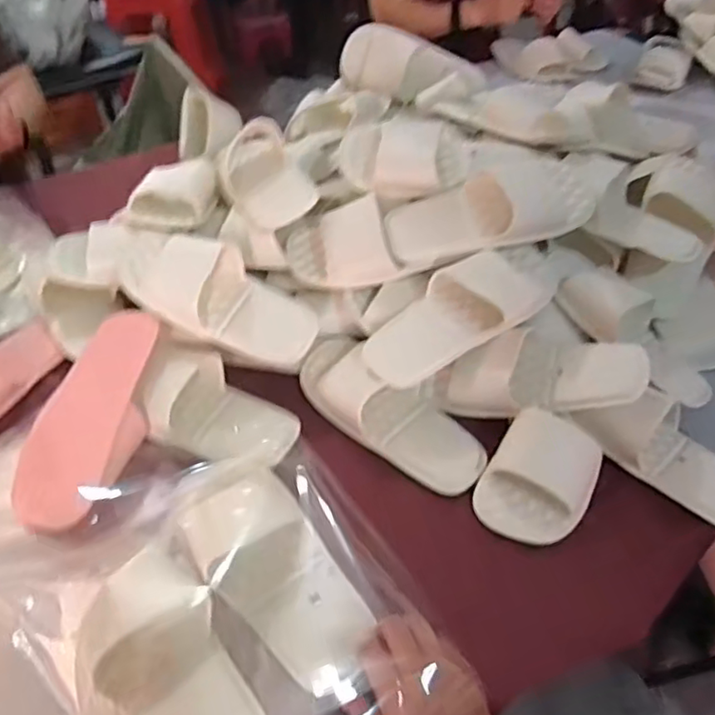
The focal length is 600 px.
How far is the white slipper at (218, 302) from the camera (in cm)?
67.1
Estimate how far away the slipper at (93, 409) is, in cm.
61.0
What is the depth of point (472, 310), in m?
0.615
